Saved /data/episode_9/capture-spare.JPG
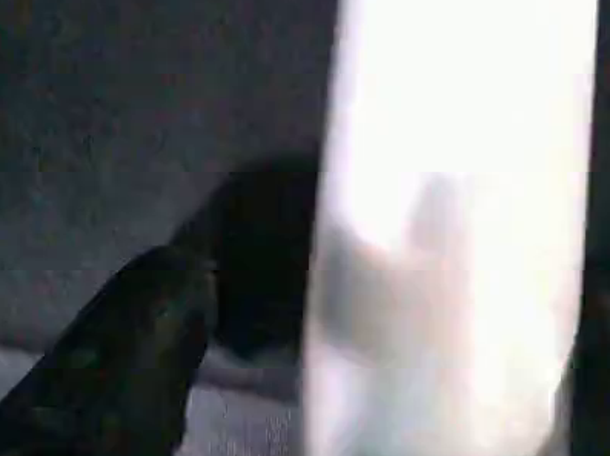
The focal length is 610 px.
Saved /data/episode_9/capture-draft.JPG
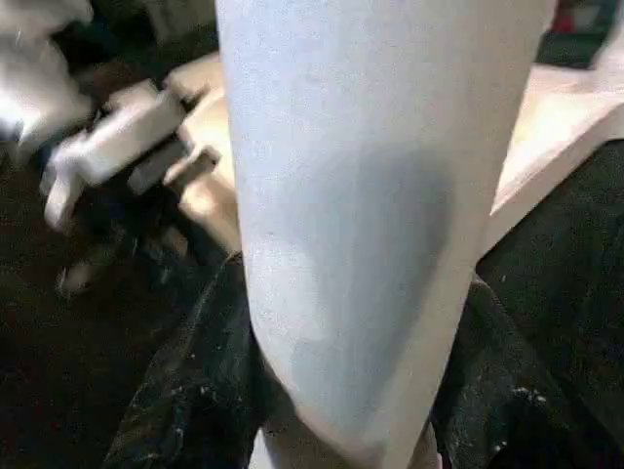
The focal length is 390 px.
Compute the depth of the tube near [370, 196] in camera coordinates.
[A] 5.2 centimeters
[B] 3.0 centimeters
A

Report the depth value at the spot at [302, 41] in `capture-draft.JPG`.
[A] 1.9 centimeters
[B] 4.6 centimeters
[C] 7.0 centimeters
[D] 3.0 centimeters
B

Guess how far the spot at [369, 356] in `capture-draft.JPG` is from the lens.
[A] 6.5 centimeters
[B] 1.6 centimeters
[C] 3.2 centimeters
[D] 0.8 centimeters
A

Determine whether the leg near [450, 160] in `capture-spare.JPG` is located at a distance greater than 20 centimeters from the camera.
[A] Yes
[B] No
B

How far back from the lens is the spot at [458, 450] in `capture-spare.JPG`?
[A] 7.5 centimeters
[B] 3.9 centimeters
A

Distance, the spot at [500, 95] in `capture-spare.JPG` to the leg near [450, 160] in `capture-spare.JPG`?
1.1 centimeters

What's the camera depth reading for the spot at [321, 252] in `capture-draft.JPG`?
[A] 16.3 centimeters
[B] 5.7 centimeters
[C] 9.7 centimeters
B

